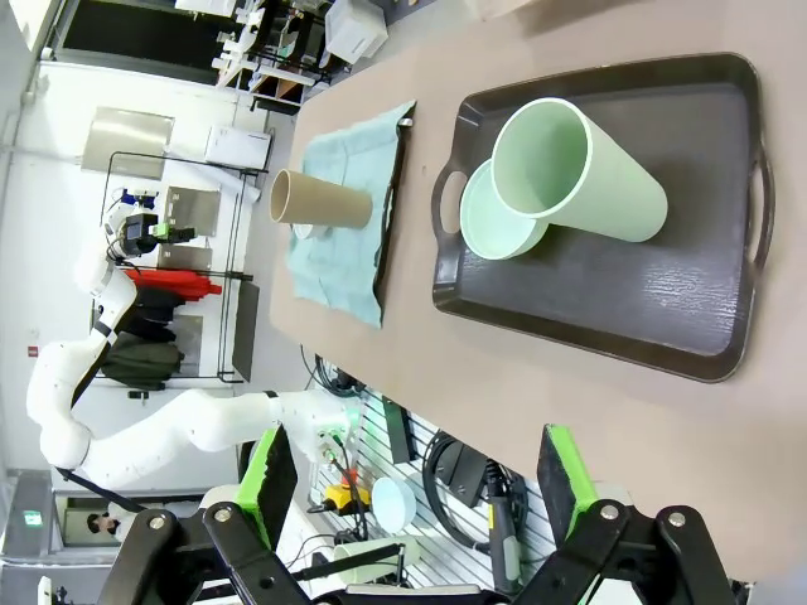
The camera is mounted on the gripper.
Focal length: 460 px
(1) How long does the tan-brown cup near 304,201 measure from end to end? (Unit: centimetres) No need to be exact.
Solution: around 17 centimetres
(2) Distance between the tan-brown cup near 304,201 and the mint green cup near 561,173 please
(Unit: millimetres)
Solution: Close to 416 millimetres.
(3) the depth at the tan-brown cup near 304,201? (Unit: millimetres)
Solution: The depth is 660 millimetres.
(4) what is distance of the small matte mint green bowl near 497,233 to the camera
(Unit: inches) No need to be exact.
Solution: Its depth is about 19 inches.
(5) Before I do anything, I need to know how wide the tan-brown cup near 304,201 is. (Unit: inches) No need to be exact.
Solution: Around 3 inches, I'd say.
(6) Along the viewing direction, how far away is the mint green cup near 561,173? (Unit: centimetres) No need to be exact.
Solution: About 36 centimetres.
